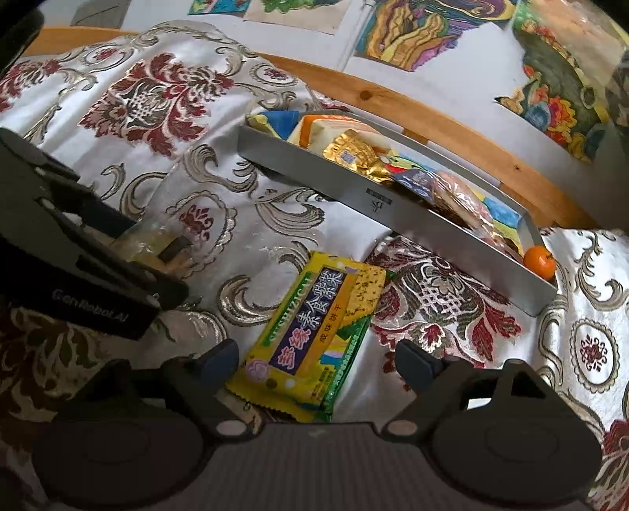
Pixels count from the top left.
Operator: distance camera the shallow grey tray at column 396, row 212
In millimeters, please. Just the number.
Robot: 231
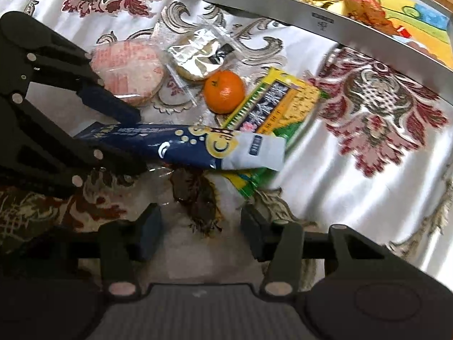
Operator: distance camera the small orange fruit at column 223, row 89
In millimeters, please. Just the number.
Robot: 211
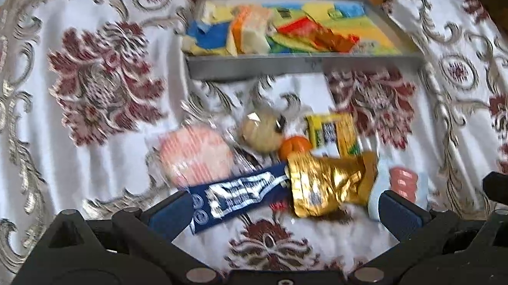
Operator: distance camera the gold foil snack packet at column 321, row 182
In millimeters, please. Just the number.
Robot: 266
